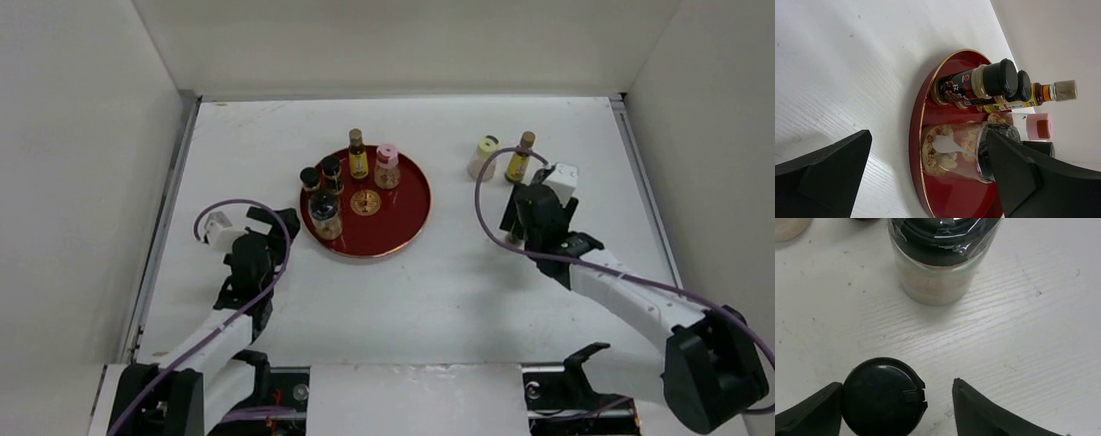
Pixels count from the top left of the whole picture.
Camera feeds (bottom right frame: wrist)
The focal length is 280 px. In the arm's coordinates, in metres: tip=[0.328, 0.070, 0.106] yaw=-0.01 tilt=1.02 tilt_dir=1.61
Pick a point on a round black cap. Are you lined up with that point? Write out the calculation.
Round black cap: at (885, 400)
Going straight down, the gripper lands at: (897, 387)
Gap right in the picture ~ -0.004 m
Gap up in the picture ~ -0.006 m
Picture right, in the arm's axes = (cos(yaw), sin(yaw)) = (cos(-0.01), sin(-0.01)) = (1.000, -0.010)
Picture up, in the arm's axes = (-sin(yaw), cos(yaw)) = (0.010, 1.000)
Move = gap right * picture right + gap up * picture up = -0.004 * (1.000, -0.010) + (-0.006) * (0.010, 1.000) = (-0.004, -0.006) m
New position = tip + move = (0.328, 0.070) + (-0.004, -0.006) = (0.324, 0.064) m
Distance to move = sqrt((-0.004)**2 + (-0.006)**2) = 0.007 m
Lined up (within 0.02 m)? 0.007 < 0.02, so yes
